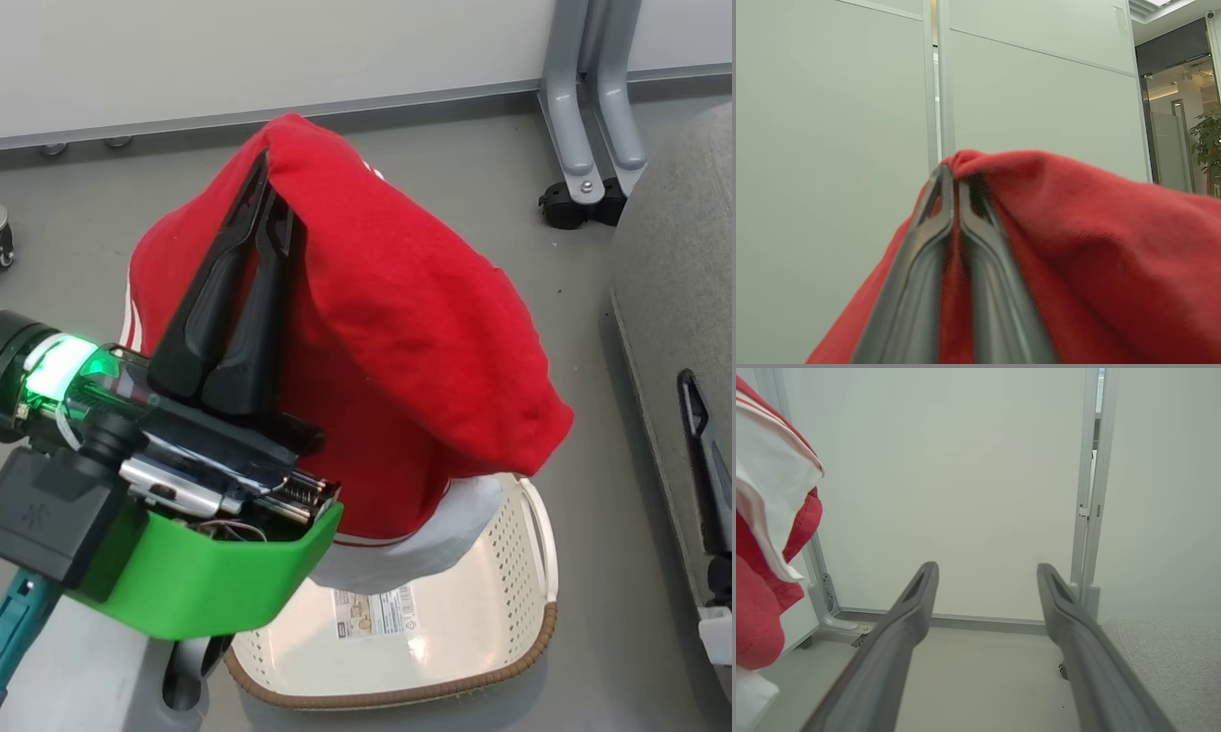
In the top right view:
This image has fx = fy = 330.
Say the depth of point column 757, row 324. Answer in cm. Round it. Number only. 62
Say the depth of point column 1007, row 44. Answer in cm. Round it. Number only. 110
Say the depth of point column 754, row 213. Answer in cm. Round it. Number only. 62
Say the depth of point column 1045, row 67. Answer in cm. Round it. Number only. 120
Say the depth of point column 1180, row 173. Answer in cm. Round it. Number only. 463
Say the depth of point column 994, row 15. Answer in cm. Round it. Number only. 107
